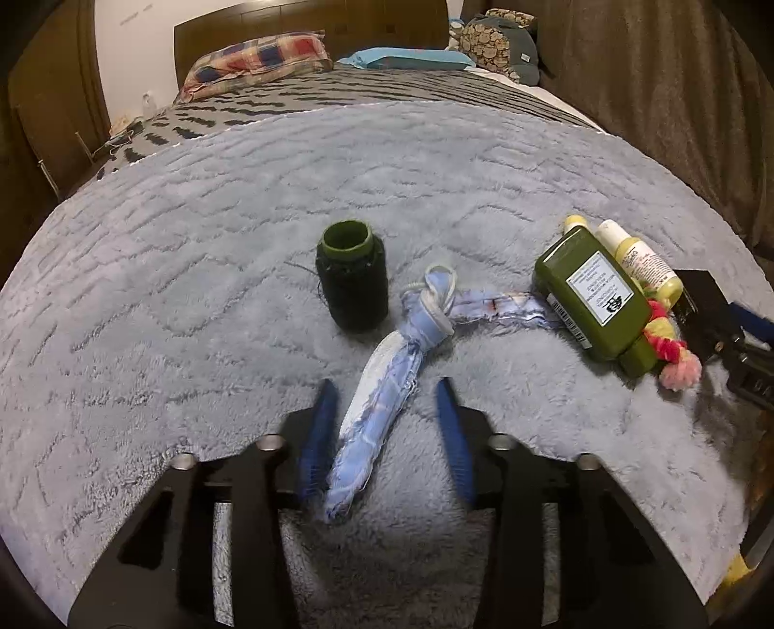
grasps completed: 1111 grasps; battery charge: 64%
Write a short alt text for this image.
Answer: A two-jawed gripper hovers over a knotted cloth strip on a bed, with bottles lying nearby.
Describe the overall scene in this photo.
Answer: A black gripper with blue pads reaches over a bed covered with a soft grey blanket, with a knotted strip of light-blue cloth between its jaws. A dark open container stands beyond the cloth, and a green bottle and some small yellowish bottles lie to the right. Pillows and a wooden headboard are visible at the far end.
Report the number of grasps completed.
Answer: 1111 grasps
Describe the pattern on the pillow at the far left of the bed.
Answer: It has a plaid pattern with red, blue and pale checks.
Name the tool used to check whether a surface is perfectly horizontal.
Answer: A spirit level
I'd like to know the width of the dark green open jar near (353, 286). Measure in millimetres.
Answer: 26 mm or so.
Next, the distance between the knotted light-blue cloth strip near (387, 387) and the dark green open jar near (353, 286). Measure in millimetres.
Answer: Straight line: 41 mm.
